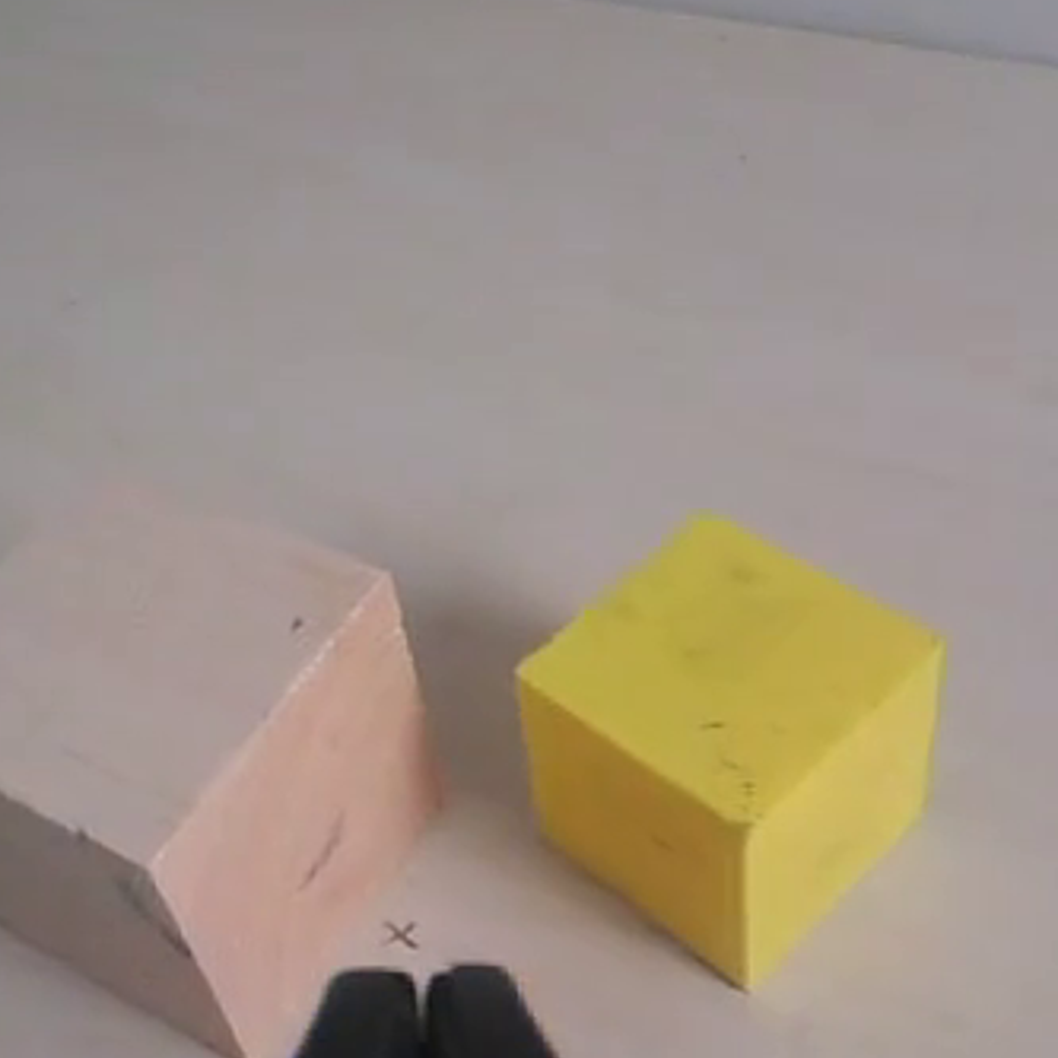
A speaker who always confuses left and right asks for 'the right one' of the large pale cube near (157, 760) and the yellow cube near (732, 729) in this picture. Which do they actually want, the yellow cube near (732, 729) or the large pale cube near (157, 760)?
the large pale cube
If the image's left-right axis were reversed, which side of the yellow cube near (732, 729) would the large pale cube near (157, 760) be on: right or left?
right
